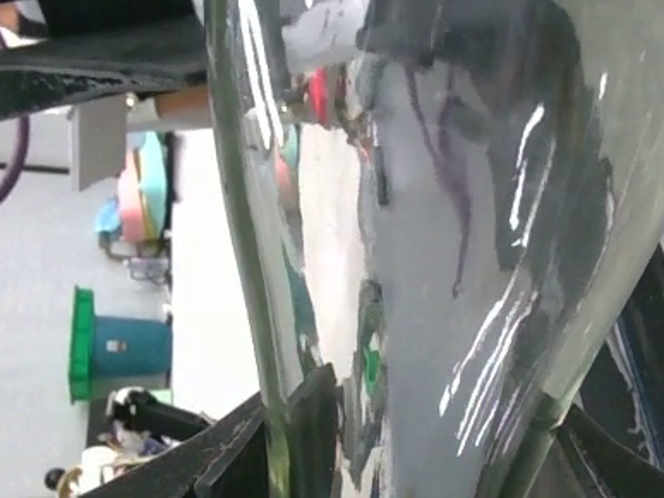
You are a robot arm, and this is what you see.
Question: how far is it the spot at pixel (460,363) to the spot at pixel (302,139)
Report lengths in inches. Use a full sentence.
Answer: In the real scene, the spot at pixel (460,363) and the spot at pixel (302,139) are separated by 1.3 inches, point to point.

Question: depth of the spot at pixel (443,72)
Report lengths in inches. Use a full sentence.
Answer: The camera is separated from the spot at pixel (443,72) by 3.3 inches.

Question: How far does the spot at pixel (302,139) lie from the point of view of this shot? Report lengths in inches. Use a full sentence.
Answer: In this image, the depth of the spot at pixel (302,139) is roughly 3.6 inches.

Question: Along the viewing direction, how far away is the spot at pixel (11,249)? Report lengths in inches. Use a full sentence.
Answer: The image puts the spot at pixel (11,249) at a depth of 145.1 inches.

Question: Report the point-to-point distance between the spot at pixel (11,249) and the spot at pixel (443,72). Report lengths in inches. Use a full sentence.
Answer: The actual distance between the spot at pixel (11,249) and the spot at pixel (443,72) is close to 153.2 inches.

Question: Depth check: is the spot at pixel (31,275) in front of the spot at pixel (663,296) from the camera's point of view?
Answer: No.

